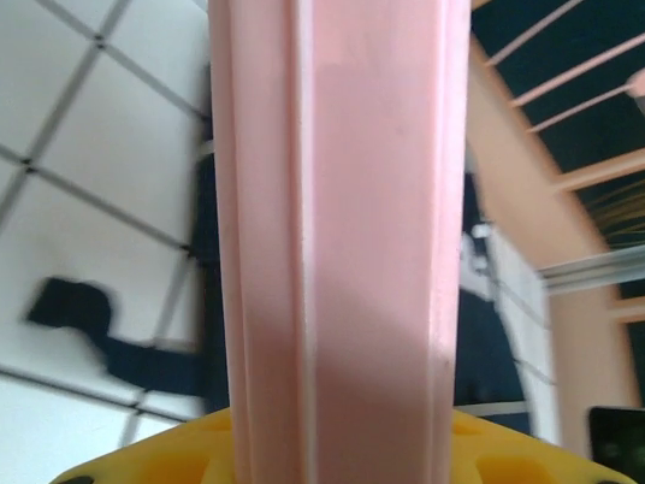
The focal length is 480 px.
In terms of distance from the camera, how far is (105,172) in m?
0.283

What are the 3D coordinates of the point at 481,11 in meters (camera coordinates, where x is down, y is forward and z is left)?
(-0.241, 0.494, -0.167)

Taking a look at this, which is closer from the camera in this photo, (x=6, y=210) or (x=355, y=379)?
(x=355, y=379)

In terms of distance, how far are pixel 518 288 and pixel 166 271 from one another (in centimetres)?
62.3

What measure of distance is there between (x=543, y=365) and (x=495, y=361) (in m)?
0.412

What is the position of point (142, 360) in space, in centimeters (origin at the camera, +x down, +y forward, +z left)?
(6.6, 26.5, 10.0)

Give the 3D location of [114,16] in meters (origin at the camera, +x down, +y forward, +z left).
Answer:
(-0.147, 0.316, 0.135)

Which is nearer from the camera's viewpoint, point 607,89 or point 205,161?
point 205,161

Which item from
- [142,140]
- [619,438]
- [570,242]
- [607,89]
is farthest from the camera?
[570,242]

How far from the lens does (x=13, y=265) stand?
0.771 ft

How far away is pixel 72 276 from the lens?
0.254 metres

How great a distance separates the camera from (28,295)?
23.6cm

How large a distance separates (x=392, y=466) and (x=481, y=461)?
2.3cm

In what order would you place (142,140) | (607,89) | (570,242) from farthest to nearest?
(570,242) > (607,89) > (142,140)

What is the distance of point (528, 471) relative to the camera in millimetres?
63

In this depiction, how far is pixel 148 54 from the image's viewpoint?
329mm

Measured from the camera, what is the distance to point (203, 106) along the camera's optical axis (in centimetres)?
35.4

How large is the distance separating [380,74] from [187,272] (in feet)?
0.912

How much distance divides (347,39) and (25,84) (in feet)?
0.911

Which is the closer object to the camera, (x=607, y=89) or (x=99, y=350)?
(x=99, y=350)

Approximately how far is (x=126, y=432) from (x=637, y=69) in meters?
0.609

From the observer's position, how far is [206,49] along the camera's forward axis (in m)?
0.369

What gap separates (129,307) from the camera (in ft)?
0.892
